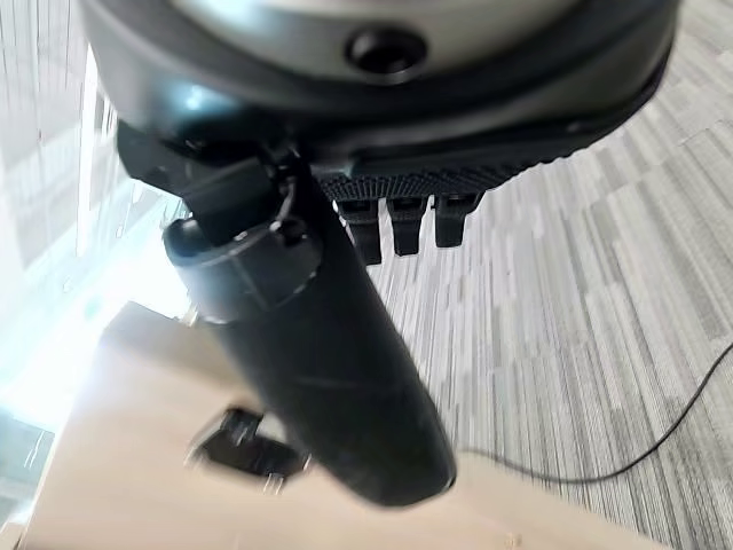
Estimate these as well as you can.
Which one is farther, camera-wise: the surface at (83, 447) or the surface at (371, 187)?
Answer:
surface at (83, 447)
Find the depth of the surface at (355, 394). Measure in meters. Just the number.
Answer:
0.073
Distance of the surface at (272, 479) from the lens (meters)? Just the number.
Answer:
0.192
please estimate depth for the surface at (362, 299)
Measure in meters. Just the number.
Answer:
0.069
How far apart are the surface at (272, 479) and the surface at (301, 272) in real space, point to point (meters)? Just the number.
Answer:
0.175
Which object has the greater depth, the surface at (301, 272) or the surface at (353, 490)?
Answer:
surface at (353, 490)
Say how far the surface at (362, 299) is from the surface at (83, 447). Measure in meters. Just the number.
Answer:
0.196
